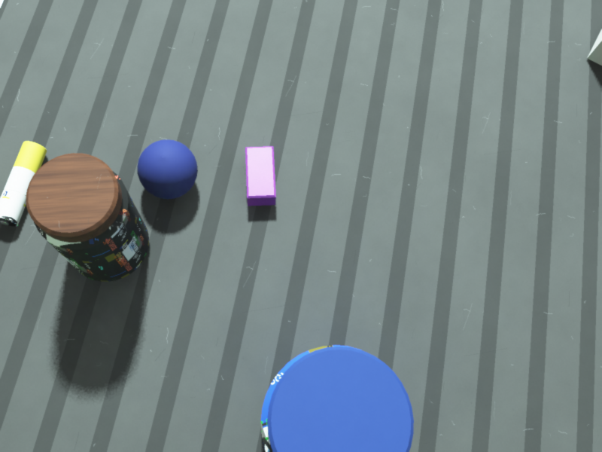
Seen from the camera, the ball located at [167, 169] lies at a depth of 465 mm.
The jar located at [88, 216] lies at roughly 384 mm from the camera.
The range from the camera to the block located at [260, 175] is 494 mm.
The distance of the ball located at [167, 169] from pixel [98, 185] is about 80 mm.
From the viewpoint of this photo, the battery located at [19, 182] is 482 mm away.
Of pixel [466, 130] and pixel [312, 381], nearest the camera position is pixel [312, 381].
